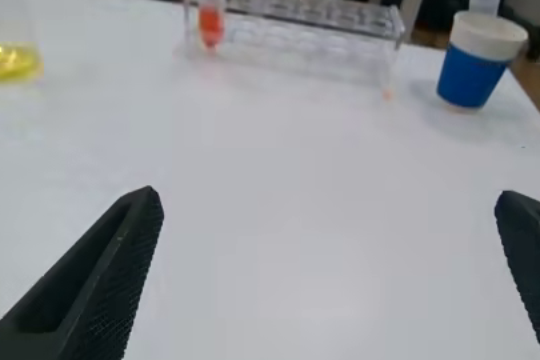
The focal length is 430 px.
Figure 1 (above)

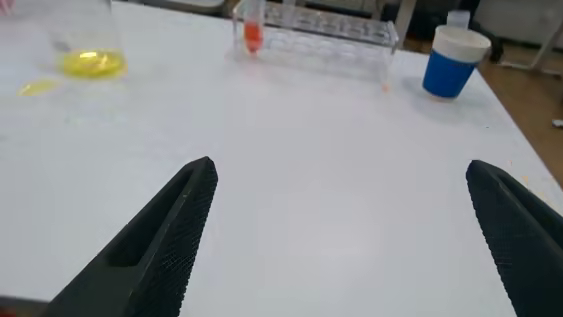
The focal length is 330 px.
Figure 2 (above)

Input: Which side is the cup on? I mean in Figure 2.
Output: Right
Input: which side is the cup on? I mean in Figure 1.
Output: Right
